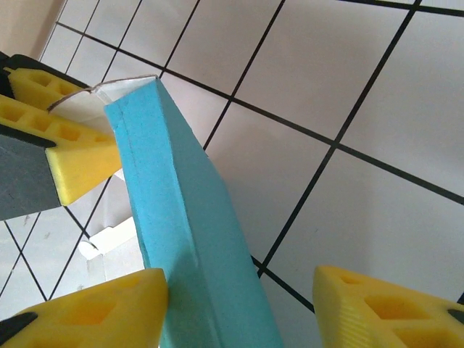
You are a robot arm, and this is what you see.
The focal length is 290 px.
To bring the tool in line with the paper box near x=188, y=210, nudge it left.
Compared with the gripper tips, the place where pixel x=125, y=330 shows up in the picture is lower.
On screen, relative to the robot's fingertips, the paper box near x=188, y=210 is higher.
